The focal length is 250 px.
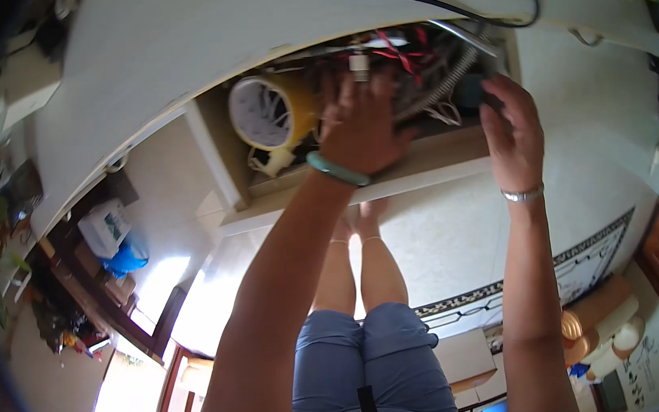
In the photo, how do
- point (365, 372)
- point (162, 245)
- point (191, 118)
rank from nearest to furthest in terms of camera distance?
point (191, 118) → point (365, 372) → point (162, 245)

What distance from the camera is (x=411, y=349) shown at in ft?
1.35

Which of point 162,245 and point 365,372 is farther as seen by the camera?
point 162,245

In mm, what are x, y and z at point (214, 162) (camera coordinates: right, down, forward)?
(-141, -52, 277)

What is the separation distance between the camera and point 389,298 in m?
0.57

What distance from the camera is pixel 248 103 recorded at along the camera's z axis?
272mm

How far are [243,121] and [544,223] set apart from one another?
35.4 cm

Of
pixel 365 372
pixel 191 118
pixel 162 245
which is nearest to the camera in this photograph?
pixel 191 118

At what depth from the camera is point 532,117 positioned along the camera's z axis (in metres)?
0.16

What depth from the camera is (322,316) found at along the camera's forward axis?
48.6 centimetres

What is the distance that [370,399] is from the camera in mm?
287

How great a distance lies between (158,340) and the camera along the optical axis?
816mm

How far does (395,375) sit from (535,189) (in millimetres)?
390

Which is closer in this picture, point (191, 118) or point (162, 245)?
point (191, 118)

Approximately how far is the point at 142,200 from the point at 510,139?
1.13 metres

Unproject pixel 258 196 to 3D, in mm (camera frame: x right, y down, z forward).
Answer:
(-94, -13, 323)

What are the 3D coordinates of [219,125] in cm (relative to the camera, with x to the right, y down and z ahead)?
(-12.9, -9.1, 25.7)

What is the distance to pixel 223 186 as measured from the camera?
0.969 feet

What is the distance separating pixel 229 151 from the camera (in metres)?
0.28

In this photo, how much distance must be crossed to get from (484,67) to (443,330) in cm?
141.2

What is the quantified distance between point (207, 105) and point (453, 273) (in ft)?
3.38

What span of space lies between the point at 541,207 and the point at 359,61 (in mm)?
243
